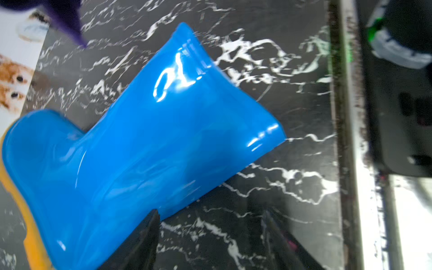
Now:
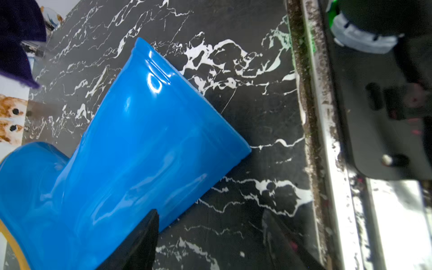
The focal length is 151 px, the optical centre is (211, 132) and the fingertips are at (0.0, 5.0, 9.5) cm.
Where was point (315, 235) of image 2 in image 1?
[337, 223]
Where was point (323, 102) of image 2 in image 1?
[355, 105]
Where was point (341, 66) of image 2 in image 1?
[377, 75]
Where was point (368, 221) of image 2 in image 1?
[387, 214]
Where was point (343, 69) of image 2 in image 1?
[379, 78]
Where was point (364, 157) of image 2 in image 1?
[393, 154]
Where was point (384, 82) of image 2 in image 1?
[416, 92]
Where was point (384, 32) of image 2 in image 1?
[423, 49]
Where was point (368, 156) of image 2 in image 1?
[397, 154]
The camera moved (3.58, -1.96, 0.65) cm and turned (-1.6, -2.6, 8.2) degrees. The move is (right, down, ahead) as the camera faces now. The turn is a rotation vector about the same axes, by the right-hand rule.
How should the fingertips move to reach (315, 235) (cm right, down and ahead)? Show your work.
Match in image 1: (337, 223)
Lens distortion: small
With the camera's turn undone = (337, 223) rotated by (1.6, 2.6, -8.2) degrees = (359, 201)
Disparity in x = 359 - 315 = 44 px
Pixels from centre = 359 - 211 = 148 px
Depth = (focal length * move right - pixels from centre * move ahead) / disparity = (151 * 3.58 - 148 * 0.65) / 44 = (540.58 - 96.2) / 44 = 444.38 / 44 = 10.1 cm
Right of the camera ≈ 7.0 cm
Down from the camera ≈ 6.5 cm
From the fingertips = (right, down, depth) - fingertips = (7.0, 6.5, 10.1) - (0.0, 5.0, 9.5) = (7.0, 1.5, 0.6) cm
Between the fingers? no
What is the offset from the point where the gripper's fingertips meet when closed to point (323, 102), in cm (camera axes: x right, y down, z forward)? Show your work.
Match in image 1: (355, 105)
Lens distortion: small
With the camera's turn undone = (355, 105) rotated by (1.6, 2.6, -8.2) degrees = (364, 77)
Disparity in x = 364 - 323 = 41 px
Pixels from centre = 364 - 211 = 153 px
Depth = (focal length * move right - pixels from centre * move ahead) / disparity = (151 * 3.58 - 153 * 0.65) / 41 = (540.58 - 99.45) / 41 = 441.13 / 41 = 10.8 cm
Right of the camera = (x - centre x) * depth / focal length = (323 - 211) * 10.8 / 151 = 8.0 cm
Down from the camera = (y - centre y) * depth / focal length = (102 - 132) * 10.8 / 151 = -2.1 cm
From the fingertips = (right, down, depth) - fingertips = (8.0, -2.1, 10.8) - (0.0, 5.0, 9.5) = (8.0, -7.1, 1.3) cm
Between the fingers? no
